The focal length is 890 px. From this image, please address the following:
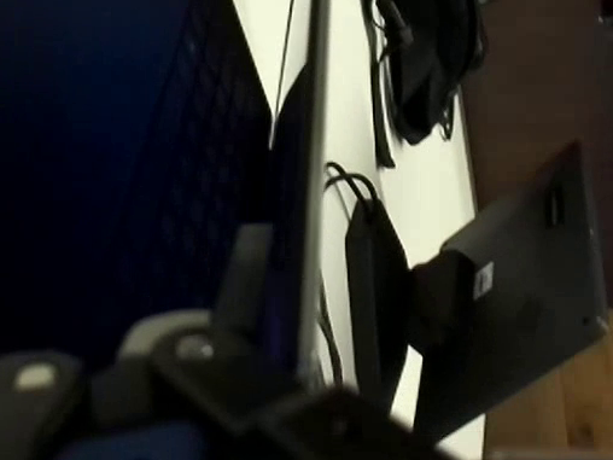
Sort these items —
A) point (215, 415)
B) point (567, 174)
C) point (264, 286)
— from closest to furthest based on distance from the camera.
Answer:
point (215, 415) < point (264, 286) < point (567, 174)

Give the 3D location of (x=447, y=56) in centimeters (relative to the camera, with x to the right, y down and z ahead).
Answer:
(14.9, -18.5, 92.2)

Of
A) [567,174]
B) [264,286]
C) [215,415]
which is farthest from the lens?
[567,174]

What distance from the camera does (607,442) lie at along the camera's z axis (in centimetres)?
176.0

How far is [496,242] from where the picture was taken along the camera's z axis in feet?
2.542

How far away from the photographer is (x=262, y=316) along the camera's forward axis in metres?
0.132

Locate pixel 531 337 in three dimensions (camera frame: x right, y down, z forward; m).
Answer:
(0.165, 0.078, 0.650)

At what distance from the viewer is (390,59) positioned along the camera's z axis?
893 millimetres

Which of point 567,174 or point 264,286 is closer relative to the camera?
point 264,286

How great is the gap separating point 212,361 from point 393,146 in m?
0.821

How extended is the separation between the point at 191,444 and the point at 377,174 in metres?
0.737

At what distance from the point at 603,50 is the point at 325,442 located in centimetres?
138.4

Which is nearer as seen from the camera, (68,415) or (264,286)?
(68,415)

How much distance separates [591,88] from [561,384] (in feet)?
2.088

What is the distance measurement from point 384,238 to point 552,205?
0.467ft

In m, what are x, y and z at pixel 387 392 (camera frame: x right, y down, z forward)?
(0.066, 0.130, 0.724)

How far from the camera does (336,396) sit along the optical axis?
9.9 centimetres

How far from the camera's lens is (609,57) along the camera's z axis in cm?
136.0

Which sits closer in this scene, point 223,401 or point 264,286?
point 223,401

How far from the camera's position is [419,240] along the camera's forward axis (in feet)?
3.389

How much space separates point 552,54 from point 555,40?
0.94 inches

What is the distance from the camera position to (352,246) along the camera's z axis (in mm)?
714

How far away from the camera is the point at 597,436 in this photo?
1763mm
